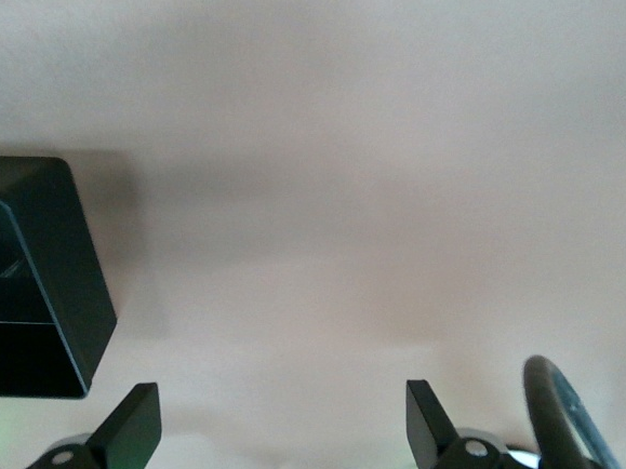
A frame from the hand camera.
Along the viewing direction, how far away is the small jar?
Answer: No small jar in view, so I can't say.
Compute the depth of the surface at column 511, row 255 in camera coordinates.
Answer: It's roughly 17.7 inches from the lens.
